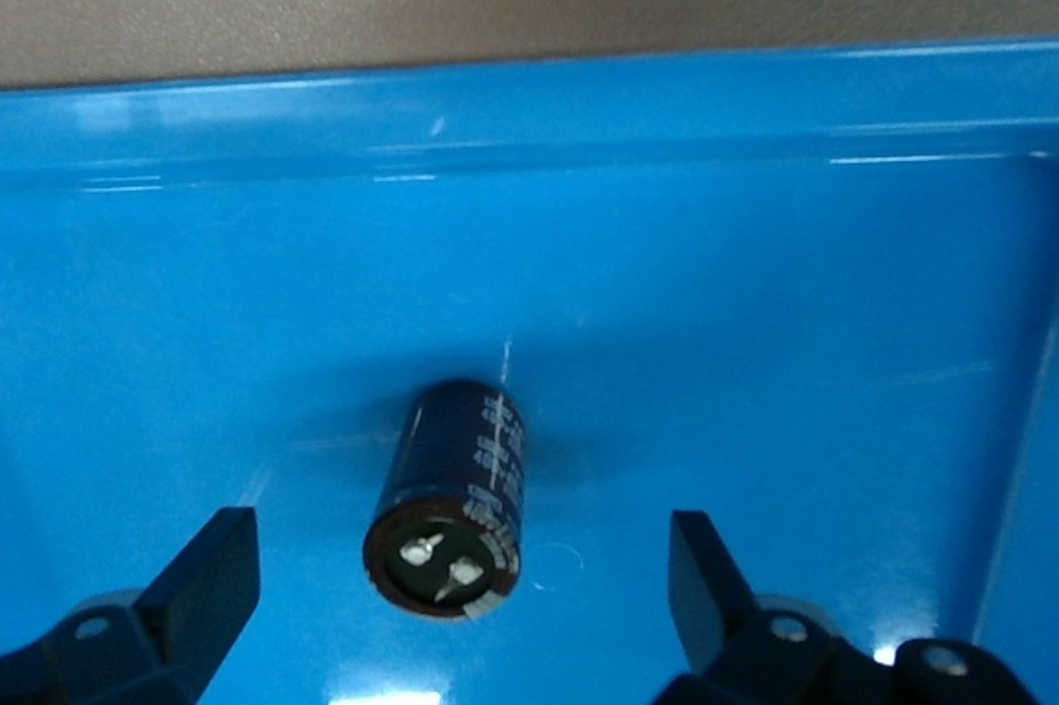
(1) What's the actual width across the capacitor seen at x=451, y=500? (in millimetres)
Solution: 27 mm.
